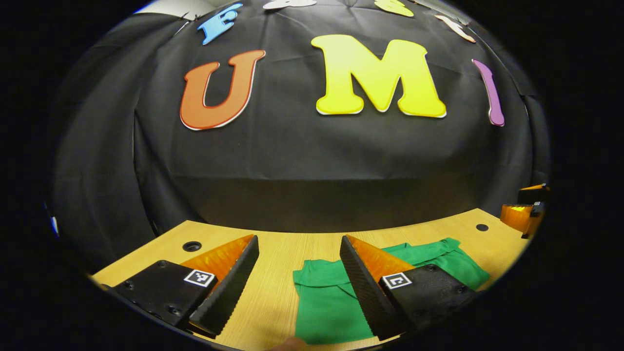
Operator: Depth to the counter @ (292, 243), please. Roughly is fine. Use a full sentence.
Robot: From the viewpoint of this photo, the counter @ (292, 243) is 0.39 m away.
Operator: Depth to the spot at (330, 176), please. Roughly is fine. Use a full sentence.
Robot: From the viewpoint of this photo, the spot at (330, 176) is 0.37 m away.
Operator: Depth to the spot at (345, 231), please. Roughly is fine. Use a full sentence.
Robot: From the viewpoint of this photo, the spot at (345, 231) is 0.43 m away.
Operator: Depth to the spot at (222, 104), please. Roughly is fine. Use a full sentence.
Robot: From the viewpoint of this photo, the spot at (222, 104) is 0.35 m away.
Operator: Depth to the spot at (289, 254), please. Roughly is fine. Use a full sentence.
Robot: From the viewpoint of this photo, the spot at (289, 254) is 0.35 m away.
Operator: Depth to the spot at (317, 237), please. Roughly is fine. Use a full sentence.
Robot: From the viewpoint of this photo, the spot at (317, 237) is 0.42 m away.
